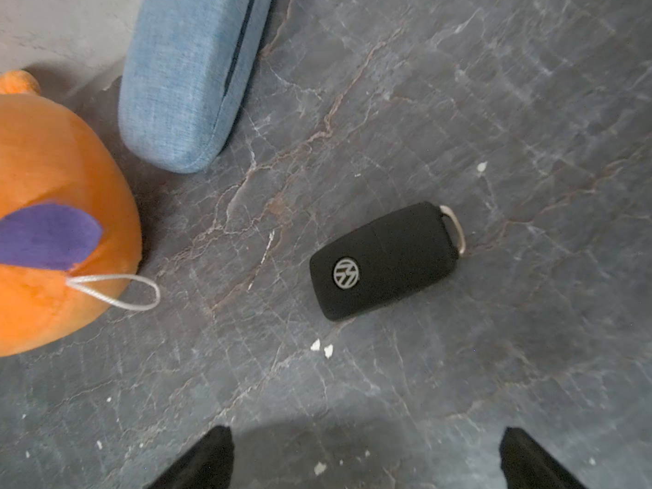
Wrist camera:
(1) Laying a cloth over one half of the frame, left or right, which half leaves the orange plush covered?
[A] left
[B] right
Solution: A
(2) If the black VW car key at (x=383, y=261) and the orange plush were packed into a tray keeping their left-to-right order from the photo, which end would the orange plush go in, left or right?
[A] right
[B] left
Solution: B
